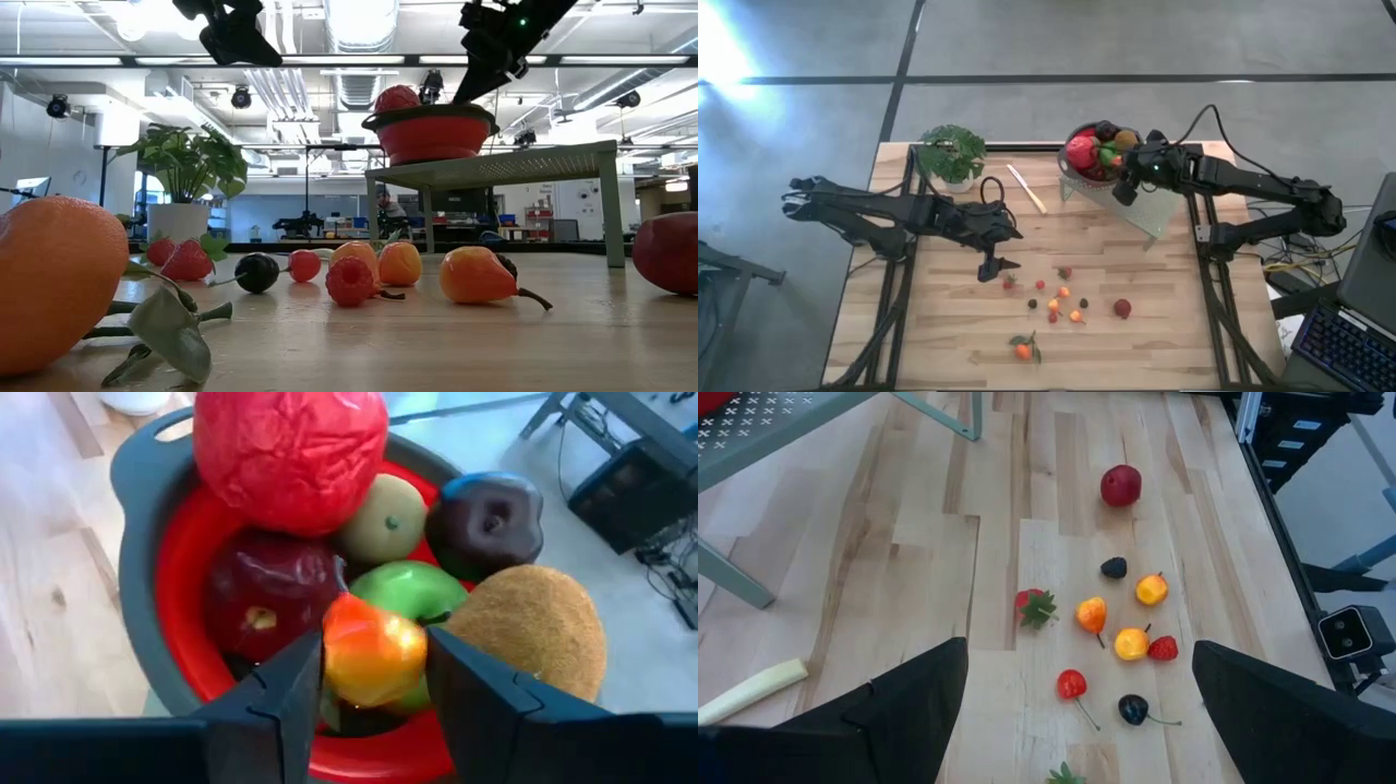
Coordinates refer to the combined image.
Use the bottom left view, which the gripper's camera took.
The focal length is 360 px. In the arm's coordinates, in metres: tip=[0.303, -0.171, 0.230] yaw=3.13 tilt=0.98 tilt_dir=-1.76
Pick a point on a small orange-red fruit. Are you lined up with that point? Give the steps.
Small orange-red fruit: pixel (372, 651)
Going straight down, the gripper lands at: (381, 645)
Error right in the image: about -0.006 m
Error up in the image: about -0.007 m
Image right, in the arm's axes = (cos(yaw), sin(yaw)) = (cos(3.13), sin(3.13)) = (-1.000, 0.012)
Image up, in the arm's axes = (-sin(yaw), cos(yaw)) = (-0.012, -1.000)
Move = error right * image right + error up * image up = -0.006 * (-1.000, 0.012) + (-0.007) * (-0.012, -1.000) = (0.006, 0.007) m
Target = tip + move = (0.303, -0.171) + (0.006, 0.007) = (0.309, -0.164) m
Distance to move = sqrt(0.006^2 + 0.007^2) = 0.009 m
Lined up (within 0.02 m)? 0.009 < 0.02, so yes
